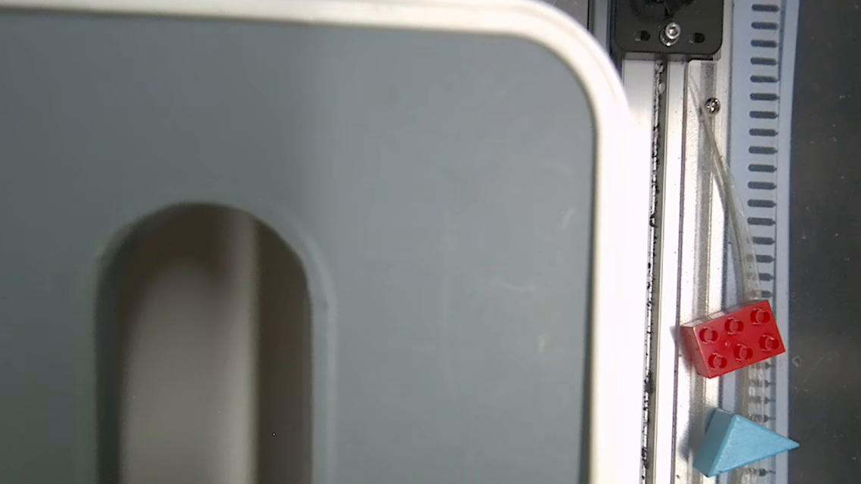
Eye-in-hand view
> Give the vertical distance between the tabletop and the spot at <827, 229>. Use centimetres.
0.0cm
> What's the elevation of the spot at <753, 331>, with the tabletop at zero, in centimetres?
2.3cm
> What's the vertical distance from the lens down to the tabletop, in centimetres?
33.4cm
